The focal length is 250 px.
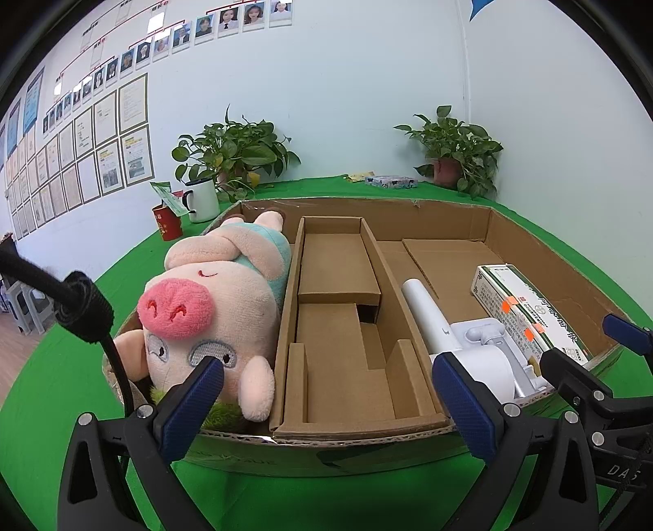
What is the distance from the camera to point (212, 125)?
813 millimetres

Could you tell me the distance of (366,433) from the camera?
0.270 feet

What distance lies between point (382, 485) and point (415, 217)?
36.7cm

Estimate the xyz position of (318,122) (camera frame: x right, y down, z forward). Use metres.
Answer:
(-0.033, -0.707, 0.939)

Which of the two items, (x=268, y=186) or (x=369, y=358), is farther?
(x=268, y=186)

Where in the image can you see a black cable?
(61,298)

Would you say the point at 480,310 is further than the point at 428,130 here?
No

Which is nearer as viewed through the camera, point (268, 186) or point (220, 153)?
point (220, 153)

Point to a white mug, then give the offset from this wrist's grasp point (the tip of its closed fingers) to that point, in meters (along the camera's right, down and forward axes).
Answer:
[202,200], offset (-0.313, -0.244, 0.424)

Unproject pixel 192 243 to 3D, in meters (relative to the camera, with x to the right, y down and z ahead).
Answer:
(-0.089, -0.027, 0.148)

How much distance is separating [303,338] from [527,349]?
0.633ft

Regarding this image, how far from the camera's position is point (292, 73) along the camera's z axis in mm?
805

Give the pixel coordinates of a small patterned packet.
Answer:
(390, 182)

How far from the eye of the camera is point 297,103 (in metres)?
0.885

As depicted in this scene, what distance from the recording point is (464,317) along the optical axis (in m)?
0.231

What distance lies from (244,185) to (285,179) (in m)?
0.304

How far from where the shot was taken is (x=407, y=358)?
121mm

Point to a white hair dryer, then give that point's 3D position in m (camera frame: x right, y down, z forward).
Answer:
[427,313], at (0.081, 0.024, 0.188)

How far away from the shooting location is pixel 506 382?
105 mm

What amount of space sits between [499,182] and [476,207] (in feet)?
2.180

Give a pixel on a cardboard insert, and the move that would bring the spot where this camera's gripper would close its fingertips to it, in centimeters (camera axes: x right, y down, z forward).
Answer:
(339, 323), offset (1.0, -0.5, 5.3)

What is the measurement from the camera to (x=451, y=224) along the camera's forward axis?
38.0 centimetres

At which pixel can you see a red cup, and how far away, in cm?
(167, 223), 46.1 cm
